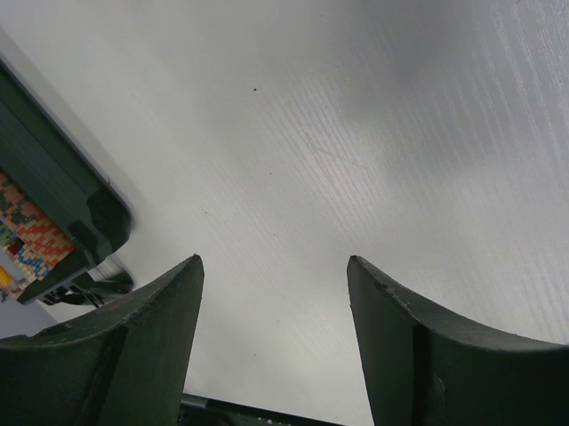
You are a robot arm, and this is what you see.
The picture puts the spot at (110, 212) at a depth of 289mm.
Between the spot at (13, 66) and the spot at (241, 165), the one closer to the camera is the spot at (241, 165).
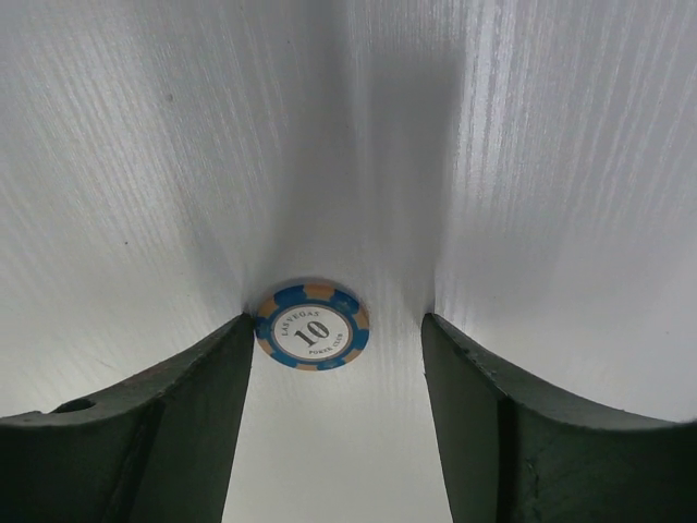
The picture puts the spot at (120, 259) at a depth of 133mm.
Between the spot at (94, 394) and the spot at (180, 218), the one closer to the camera is the spot at (94, 394).
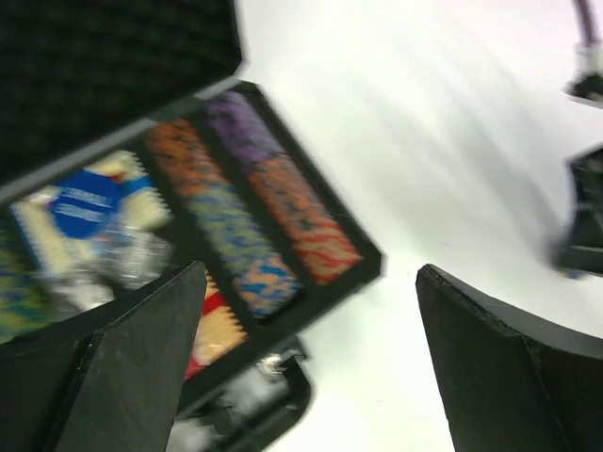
The picture puts the spot at (364, 415) at a depth of 300mm.
Between the spot at (556, 197) and the spot at (232, 87), the one closer to the camera is the spot at (232, 87).
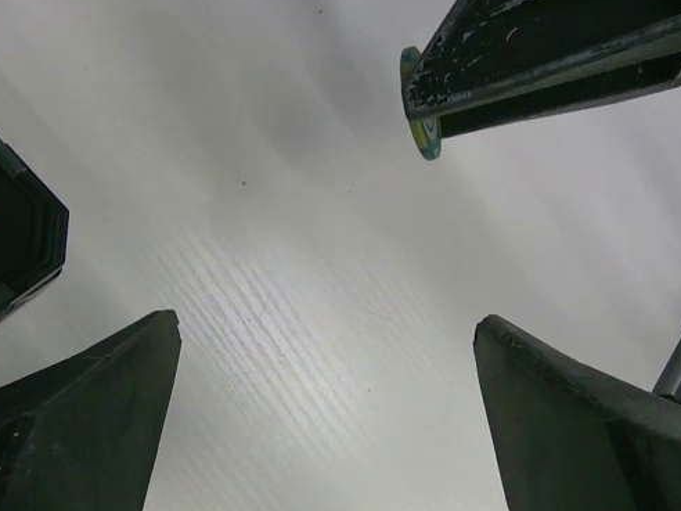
The picture puts the spot at (626, 395) at a depth of 90mm.
Between the spot at (440, 310) and the spot at (4, 110), the one closer to the camera is the spot at (4, 110).
